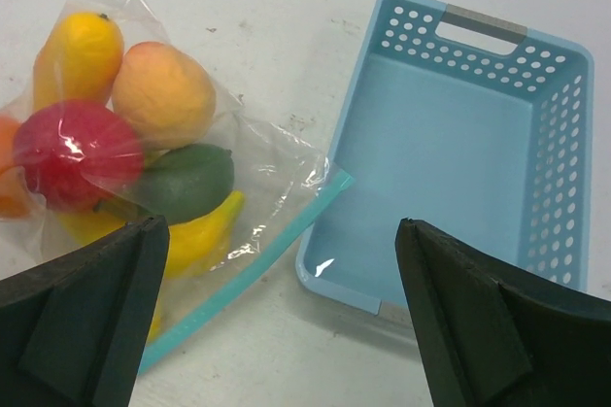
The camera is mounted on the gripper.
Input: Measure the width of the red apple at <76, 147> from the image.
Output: about 71 mm
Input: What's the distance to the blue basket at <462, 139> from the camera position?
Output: about 439 mm
